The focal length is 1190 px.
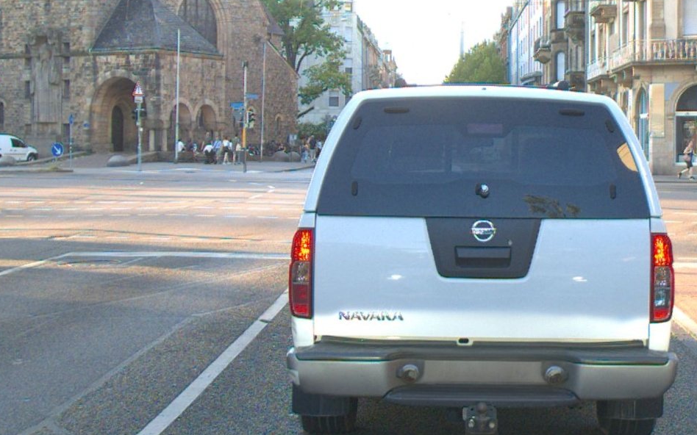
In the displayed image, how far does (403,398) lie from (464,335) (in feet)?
1.22

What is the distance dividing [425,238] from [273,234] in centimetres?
1314

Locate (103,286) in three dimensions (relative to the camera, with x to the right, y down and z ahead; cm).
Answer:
(-244, 65, 1239)

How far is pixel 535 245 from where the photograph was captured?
5.22 m

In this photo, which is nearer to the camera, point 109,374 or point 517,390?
point 517,390

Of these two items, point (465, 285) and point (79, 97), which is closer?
point (465, 285)

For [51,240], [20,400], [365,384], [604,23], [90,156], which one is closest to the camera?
[365,384]

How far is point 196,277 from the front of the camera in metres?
12.9

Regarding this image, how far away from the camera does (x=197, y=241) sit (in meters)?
17.6

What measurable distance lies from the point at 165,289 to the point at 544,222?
24.2 ft

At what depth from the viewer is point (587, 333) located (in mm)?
5187

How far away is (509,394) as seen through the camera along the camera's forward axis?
5220 mm

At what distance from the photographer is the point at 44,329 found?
32.5 feet

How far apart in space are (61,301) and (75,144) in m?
55.7

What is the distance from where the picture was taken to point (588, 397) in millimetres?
5202

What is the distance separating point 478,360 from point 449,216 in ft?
2.03

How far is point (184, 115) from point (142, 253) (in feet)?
210

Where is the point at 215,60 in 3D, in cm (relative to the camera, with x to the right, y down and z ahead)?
(-885, -1003, 8086)

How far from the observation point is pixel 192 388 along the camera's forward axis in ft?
24.3

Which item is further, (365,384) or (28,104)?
(28,104)

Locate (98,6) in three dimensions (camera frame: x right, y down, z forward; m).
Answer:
(-16.06, -13.07, 78.74)

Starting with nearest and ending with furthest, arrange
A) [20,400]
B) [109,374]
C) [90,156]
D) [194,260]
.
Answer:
[20,400], [109,374], [194,260], [90,156]

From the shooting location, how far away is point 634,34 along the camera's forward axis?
54.9 m
